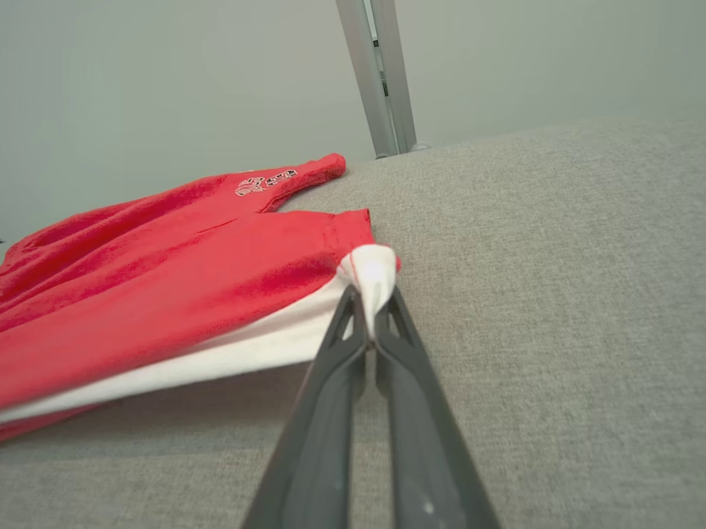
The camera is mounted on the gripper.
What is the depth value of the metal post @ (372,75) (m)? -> 0.545 meters
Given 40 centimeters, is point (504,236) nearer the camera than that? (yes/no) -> yes
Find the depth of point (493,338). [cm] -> 15.1 centimeters
